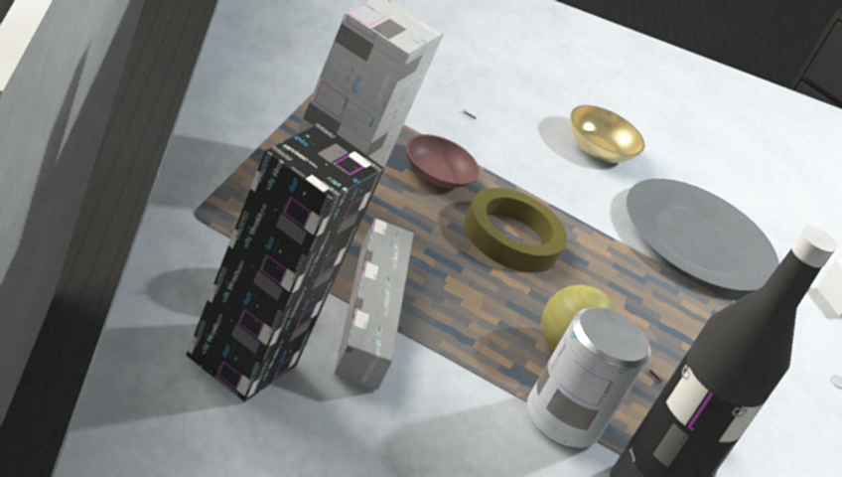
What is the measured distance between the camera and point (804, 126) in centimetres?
206.0

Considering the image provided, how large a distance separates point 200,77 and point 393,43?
30.3 centimetres

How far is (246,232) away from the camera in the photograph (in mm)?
1179

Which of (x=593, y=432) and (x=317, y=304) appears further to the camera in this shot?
(x=593, y=432)

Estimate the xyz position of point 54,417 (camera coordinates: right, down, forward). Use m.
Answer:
(-0.541, 0.264, 2.237)

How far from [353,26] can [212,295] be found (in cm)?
31.3

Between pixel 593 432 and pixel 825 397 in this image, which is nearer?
pixel 593 432

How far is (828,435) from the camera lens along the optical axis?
1.520 metres

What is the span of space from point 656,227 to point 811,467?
1.142 feet

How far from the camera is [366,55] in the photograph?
1396 millimetres

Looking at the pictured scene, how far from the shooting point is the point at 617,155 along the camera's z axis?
1.745 m

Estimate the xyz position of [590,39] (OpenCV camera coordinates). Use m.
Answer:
(0.226, -0.265, 2.022)

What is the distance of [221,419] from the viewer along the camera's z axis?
122.2cm

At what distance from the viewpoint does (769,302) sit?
3.951ft

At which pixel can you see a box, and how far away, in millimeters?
(283, 258), 1169 millimeters

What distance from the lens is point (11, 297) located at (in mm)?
1521

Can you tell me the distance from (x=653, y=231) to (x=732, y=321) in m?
0.467

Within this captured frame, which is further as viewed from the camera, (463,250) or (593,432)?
(463,250)
